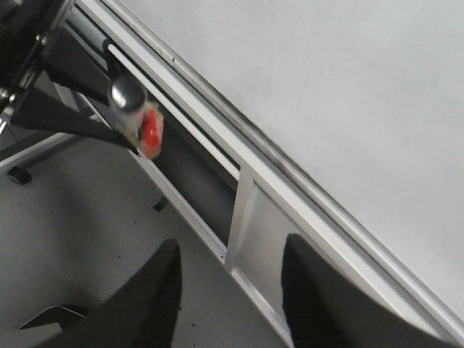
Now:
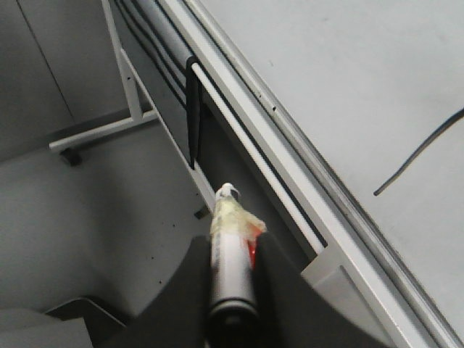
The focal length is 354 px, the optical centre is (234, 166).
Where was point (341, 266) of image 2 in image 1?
[253, 181]
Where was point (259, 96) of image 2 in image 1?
[161, 53]
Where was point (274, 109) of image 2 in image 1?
[173, 59]
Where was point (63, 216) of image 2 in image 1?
[21, 234]
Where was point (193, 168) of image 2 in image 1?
[138, 154]
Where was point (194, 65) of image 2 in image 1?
[110, 46]
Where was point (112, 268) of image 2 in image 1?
[79, 274]
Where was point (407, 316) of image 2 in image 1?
[303, 202]
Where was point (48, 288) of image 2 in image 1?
[17, 304]
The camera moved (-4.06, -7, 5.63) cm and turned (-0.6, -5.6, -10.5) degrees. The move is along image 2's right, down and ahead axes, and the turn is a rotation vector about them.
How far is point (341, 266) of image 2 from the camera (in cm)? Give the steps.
Same point in image 1: (253, 181)
Lens distortion: small
Corrected for the turn = (253, 181) rotated by (0.6, 5.6, 10.5) degrees = (285, 184)
Parallax in y = 184 - 266 = -82 px
Pixels from centre = 184 - 166 = 18 px
Depth = (focal length * move down - pixels from centre * move ahead) / parallax = (354 * (-7) - 18 * 5.63) / (-82) = (-2478 - 101.34) / (-82) = -2579.34 / (-82) = 31.5 cm
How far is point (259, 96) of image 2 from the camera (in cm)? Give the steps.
Same point in image 1: (161, 53)
Lens distortion: small
Corrected for the turn = (161, 53) rotated by (0.6, 5.6, 10.5) degrees = (218, 42)
Parallax in y = 42 - 96 = -54 px
Pixels from centre = 42 - 166 = -124 px
Depth = (focal length * move down - pixels from centre * move ahead) / parallax = (354 * (-7) - (-124) * 5.63) / (-54) = (-2478 - (-698.12)) / (-54) = -1779.88 / (-54) = 33.0 cm
